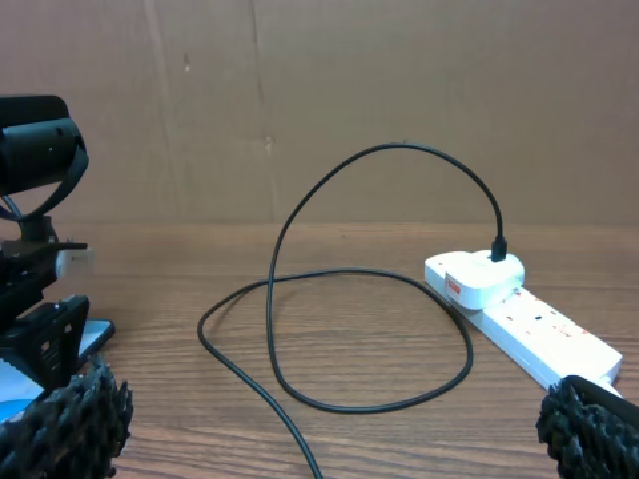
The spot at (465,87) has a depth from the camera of 53.6 centimetres.
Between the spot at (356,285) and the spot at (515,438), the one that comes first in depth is the spot at (515,438).
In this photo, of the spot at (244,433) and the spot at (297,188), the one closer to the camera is the spot at (244,433).
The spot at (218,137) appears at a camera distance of 61.9 centimetres.
